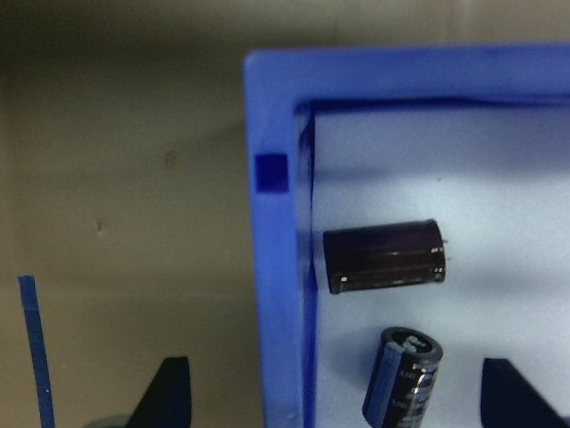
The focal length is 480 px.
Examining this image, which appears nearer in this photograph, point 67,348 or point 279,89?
point 279,89

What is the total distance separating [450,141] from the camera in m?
0.22

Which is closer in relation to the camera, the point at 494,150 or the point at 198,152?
the point at 494,150

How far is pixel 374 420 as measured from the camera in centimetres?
23.2

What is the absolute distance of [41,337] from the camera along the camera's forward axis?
0.946 ft

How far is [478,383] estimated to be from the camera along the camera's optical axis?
0.25 meters

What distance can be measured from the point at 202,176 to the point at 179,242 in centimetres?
4.1

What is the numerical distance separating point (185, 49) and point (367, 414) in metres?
0.21

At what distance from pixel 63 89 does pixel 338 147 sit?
0.490 ft

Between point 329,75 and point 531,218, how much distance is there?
0.17 metres

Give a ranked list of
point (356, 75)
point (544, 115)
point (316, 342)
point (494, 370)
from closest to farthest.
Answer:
point (356, 75)
point (494, 370)
point (544, 115)
point (316, 342)

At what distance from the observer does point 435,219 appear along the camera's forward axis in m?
0.23

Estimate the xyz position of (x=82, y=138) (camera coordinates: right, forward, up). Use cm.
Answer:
(-10.9, 25.7, 4.1)

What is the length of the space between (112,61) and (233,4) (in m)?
0.07

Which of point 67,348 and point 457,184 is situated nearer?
point 457,184

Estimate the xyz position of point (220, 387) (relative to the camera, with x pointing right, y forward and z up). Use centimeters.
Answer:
(-3.9, 28.7, -10.5)

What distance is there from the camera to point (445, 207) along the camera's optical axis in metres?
0.23

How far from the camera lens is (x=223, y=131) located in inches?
9.89

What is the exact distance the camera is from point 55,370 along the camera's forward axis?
293 mm

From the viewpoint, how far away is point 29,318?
28.6cm

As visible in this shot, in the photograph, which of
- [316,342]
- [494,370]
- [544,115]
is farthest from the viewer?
[316,342]

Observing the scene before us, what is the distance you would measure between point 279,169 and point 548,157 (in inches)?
6.43

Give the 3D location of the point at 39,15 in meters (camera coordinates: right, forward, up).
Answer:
(-0.125, 0.244, 0.101)
